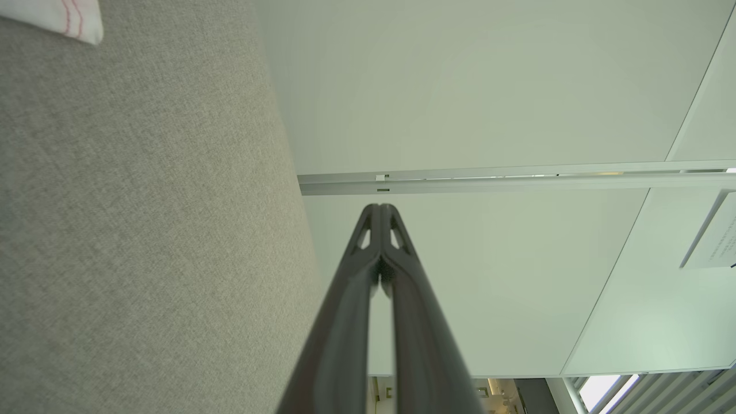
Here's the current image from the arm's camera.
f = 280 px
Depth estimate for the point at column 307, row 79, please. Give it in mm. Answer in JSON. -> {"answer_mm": 643}
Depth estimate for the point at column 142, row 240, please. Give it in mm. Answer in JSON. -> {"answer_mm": 158}
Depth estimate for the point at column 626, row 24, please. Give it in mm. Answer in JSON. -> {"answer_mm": 512}
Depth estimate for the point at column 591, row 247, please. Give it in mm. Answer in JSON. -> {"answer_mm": 802}
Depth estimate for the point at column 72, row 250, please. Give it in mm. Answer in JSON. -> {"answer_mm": 122}
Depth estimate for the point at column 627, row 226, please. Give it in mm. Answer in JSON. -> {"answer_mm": 752}
